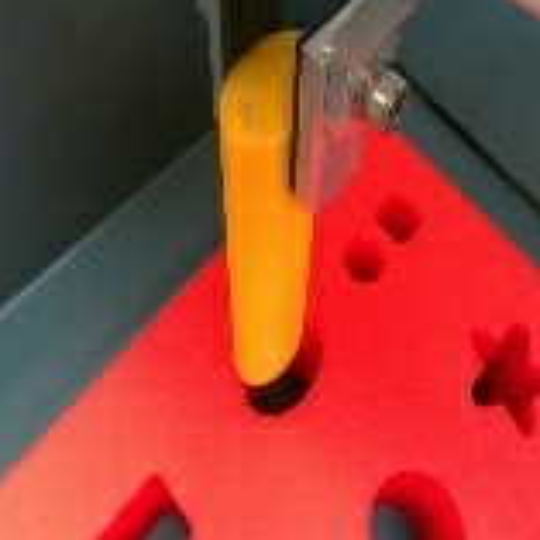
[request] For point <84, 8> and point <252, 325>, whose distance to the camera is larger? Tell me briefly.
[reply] Point <84, 8> is further.
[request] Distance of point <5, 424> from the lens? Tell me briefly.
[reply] Close to 25.6 cm.
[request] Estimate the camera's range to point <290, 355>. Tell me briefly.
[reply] Roughly 20.9 cm.
